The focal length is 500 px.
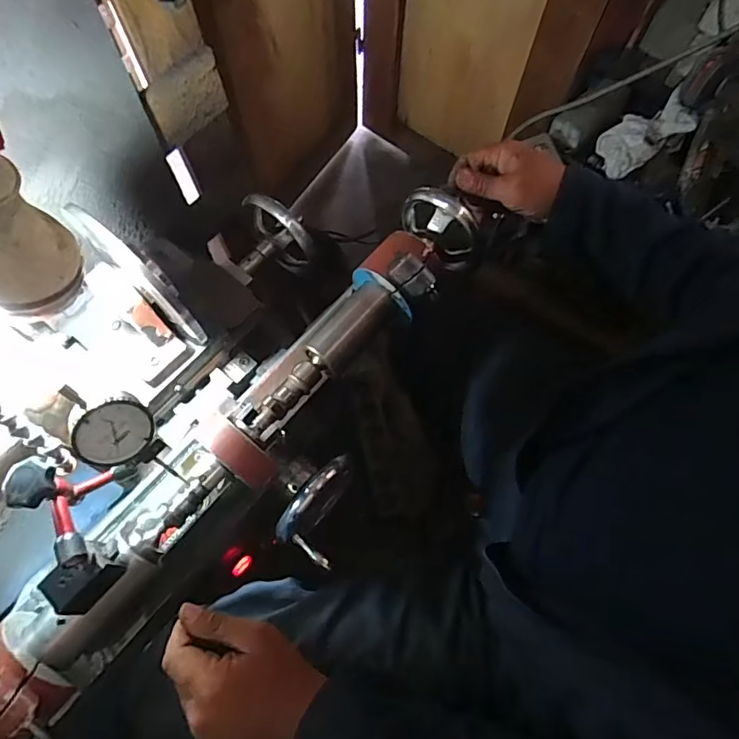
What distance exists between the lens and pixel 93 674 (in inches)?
21.88

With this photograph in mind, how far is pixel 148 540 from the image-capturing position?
17.19 inches

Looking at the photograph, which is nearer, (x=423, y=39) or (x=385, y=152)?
(x=423, y=39)

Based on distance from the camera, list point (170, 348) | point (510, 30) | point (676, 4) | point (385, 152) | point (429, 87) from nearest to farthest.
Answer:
point (170, 348), point (676, 4), point (510, 30), point (429, 87), point (385, 152)

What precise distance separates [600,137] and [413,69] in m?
0.651

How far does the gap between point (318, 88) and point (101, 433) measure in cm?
119.6

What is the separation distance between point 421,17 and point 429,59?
120mm

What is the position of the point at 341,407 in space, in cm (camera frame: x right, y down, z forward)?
(-5.4, 7.4, 98.8)

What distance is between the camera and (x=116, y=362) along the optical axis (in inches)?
23.70

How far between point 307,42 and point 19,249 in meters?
1.071

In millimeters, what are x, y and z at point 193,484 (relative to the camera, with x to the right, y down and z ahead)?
(-160, 104, 456)

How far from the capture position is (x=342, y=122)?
1436mm

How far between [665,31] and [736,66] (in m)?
0.144

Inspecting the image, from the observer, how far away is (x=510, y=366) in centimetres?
59.9

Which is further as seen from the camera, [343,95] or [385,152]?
[385,152]

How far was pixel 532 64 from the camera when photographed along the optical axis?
1.178 meters

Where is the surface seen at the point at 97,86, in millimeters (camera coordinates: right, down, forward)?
(-336, -350, 621)

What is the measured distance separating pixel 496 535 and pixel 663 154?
76.0cm

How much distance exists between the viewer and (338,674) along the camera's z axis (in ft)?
1.380

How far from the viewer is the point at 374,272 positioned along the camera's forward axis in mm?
504

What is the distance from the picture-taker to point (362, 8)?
118.8cm

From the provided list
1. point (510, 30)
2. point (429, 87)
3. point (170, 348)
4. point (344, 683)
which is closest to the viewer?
point (344, 683)

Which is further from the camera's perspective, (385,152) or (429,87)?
(385,152)
